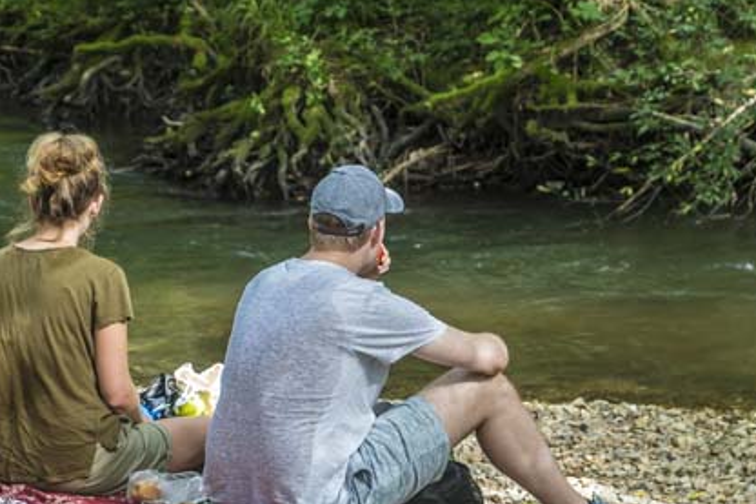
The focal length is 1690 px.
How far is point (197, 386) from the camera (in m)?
6.664
